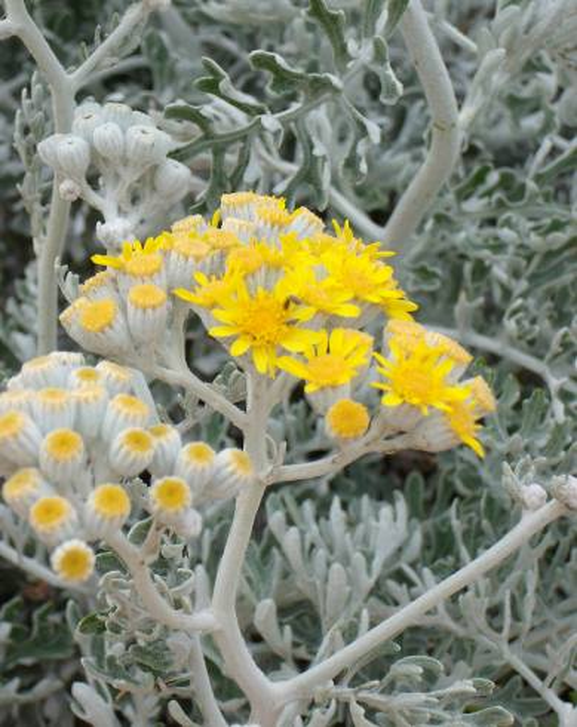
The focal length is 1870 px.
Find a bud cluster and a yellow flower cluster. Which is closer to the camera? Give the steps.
Bud cluster: pixel (116, 168), depth ≈ 29.0 cm
Yellow flower cluster: pixel (288, 313), depth ≈ 24.5 cm
Comparison: 24.5 < 29.0
Closer to the camera: yellow flower cluster
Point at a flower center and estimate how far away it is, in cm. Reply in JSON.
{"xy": [264, 321], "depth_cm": 24.3}
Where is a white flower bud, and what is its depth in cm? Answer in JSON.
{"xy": [146, 146], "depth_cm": 28.4}
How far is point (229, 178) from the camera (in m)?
0.329
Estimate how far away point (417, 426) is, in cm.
24.7
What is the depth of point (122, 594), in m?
0.252
